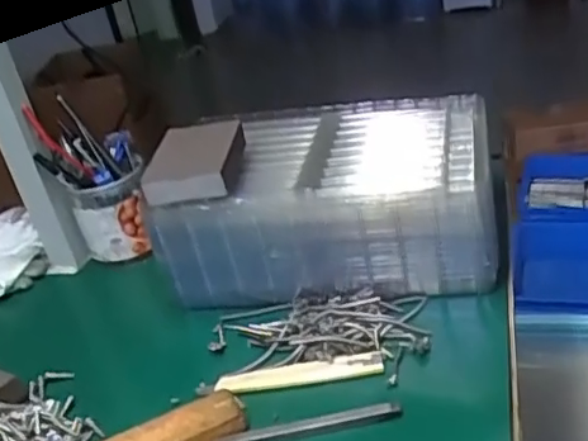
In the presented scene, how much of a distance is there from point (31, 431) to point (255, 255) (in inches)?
8.02

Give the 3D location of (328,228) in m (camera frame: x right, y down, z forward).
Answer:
(0.027, 0.006, 0.543)

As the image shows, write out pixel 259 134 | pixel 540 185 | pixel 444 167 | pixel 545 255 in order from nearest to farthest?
pixel 444 167
pixel 259 134
pixel 545 255
pixel 540 185

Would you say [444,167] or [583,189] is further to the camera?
[583,189]

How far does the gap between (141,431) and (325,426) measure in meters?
0.12

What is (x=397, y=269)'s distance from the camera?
558 millimetres

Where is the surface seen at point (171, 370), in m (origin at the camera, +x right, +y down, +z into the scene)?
(-0.138, 0.170, 0.812)

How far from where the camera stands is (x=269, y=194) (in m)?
0.56

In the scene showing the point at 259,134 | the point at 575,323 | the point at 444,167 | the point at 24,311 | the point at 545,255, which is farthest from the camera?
the point at 545,255

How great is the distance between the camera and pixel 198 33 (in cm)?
272.5

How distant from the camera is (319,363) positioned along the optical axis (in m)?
0.51

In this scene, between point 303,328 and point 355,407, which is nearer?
point 355,407

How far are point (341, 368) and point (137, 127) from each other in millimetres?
1771

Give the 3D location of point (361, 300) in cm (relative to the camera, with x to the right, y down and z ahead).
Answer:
(5.4, 6.4, 56.2)

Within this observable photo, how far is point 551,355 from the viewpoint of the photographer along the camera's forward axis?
87.9 cm

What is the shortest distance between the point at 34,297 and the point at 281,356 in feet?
1.00

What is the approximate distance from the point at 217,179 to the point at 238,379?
15.2 cm

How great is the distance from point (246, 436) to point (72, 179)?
30.6cm

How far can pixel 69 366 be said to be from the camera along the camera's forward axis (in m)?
0.79

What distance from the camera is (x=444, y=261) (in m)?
0.55

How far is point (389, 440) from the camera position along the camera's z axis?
1.487 ft

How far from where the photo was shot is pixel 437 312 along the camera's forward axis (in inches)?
21.82

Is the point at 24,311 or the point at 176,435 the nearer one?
the point at 176,435
